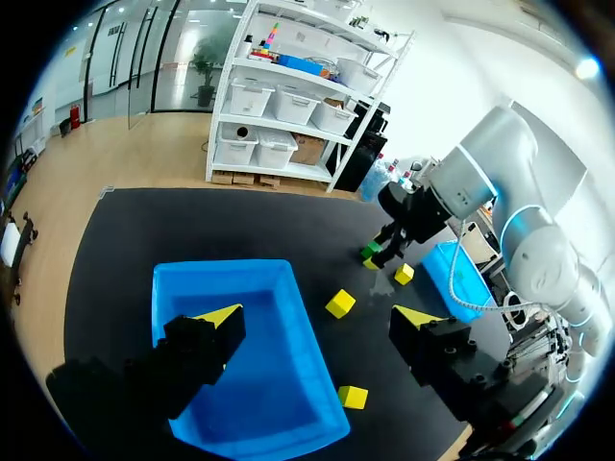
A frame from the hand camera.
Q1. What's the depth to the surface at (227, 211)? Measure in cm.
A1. 35

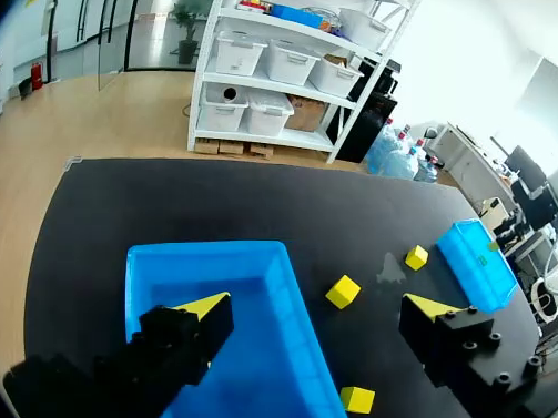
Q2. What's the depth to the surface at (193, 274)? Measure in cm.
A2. 25

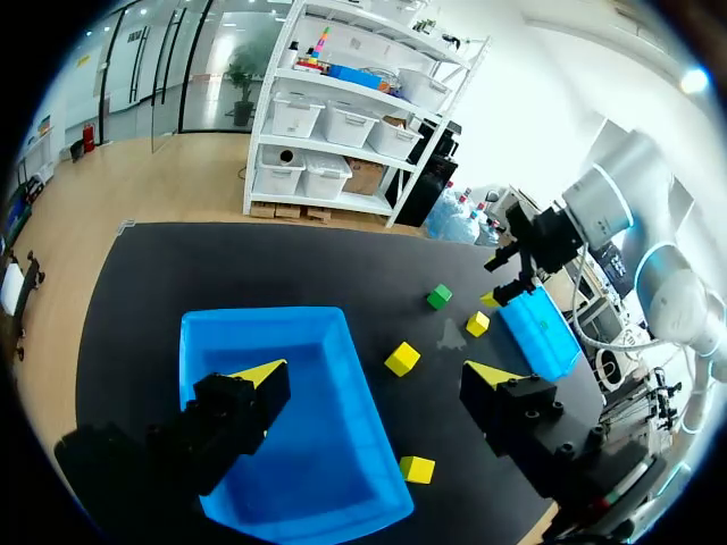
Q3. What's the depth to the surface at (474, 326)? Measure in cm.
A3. 40

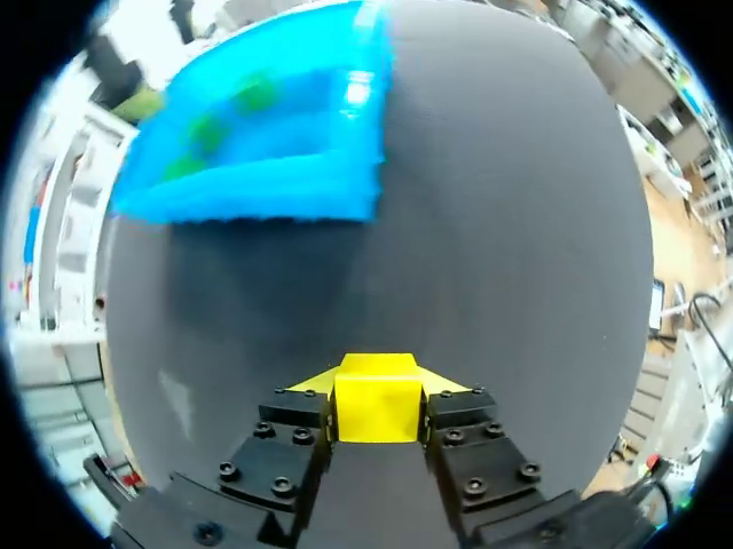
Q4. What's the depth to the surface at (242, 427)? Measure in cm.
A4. 14

